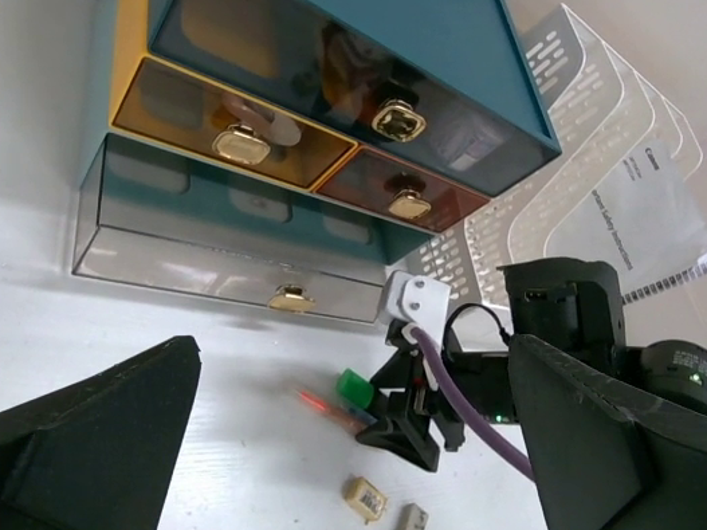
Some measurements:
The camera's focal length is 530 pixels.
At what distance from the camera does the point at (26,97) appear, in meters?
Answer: 0.424 meters
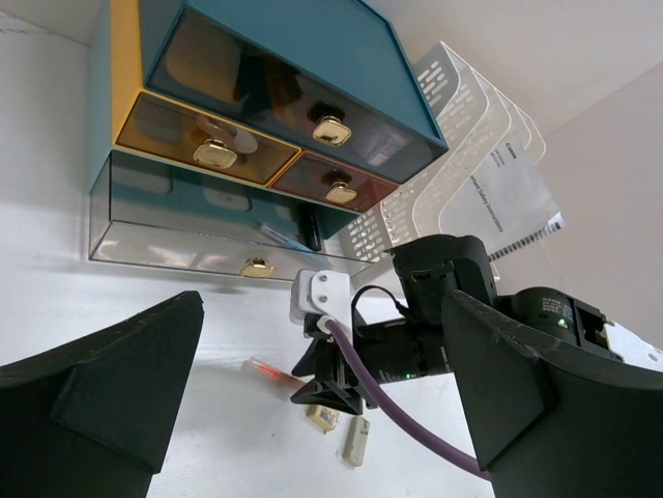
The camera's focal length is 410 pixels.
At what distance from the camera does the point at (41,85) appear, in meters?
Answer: 0.428 meters
